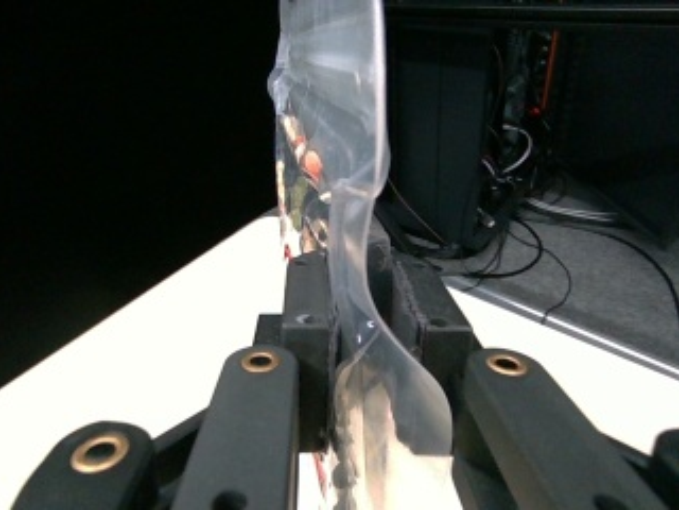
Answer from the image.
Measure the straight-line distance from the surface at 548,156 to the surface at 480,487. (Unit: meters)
Somewhere around 1.711 m.
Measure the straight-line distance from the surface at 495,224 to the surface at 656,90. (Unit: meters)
Somewhere around 0.504 m.
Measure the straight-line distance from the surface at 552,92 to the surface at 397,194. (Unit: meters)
Somewhere around 0.615 m.
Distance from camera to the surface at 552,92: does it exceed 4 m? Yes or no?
no
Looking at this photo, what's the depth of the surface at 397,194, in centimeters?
Roughly 145.6 cm from the viewpoint.
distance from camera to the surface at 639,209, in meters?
Roughly 1.343 m from the viewpoint.
